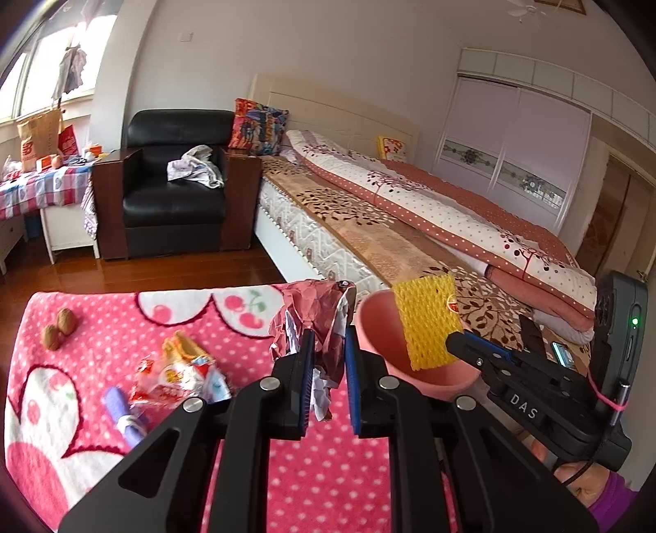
In this photo, of pixel (320,75) and pixel (361,178), the more distant one is pixel (320,75).
The range from the camera to pixel (112,291) is 87cm.
Along the camera's viewing axis, pixel (297,113) is 164cm out.
From the lens, pixel (499,133) is about 202cm away.
Of pixel (337,83) and pixel (470,339), the one nearer the lens is pixel (470,339).
The Euclidean distance from pixel (499,133) to pixel (337,83) measures 186cm.
